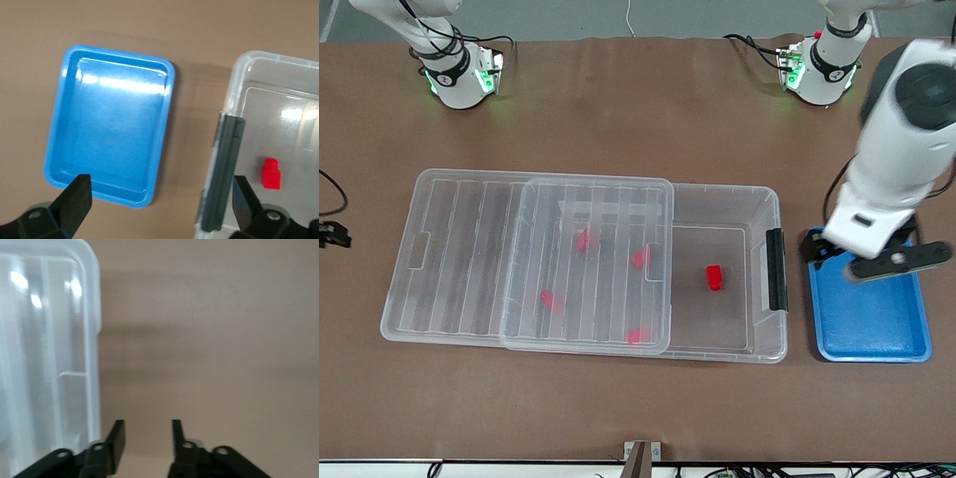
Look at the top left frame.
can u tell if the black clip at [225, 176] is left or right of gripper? I'm going with right.
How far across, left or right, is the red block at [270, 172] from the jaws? Should be 0.192 m right.
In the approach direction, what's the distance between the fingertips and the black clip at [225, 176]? That'd be 0.186 m.
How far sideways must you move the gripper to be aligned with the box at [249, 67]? Approximately 0.122 m right.
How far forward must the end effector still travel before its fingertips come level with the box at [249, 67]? 0.215 m.
